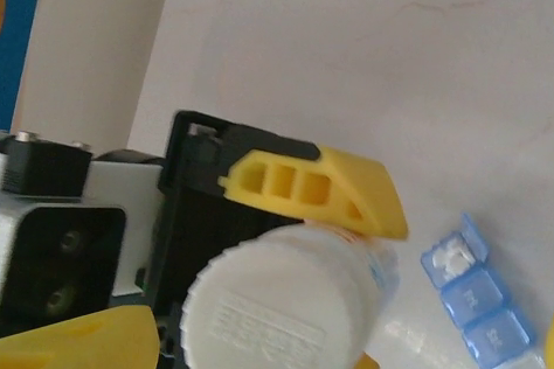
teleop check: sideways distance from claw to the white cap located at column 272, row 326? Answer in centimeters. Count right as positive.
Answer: -1.8
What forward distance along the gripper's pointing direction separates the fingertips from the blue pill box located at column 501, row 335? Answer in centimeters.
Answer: 14.2
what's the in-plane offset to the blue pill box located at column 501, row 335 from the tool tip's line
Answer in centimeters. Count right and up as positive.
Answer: (+9.7, -15.4)
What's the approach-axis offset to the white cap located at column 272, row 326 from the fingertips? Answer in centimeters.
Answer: 0.7
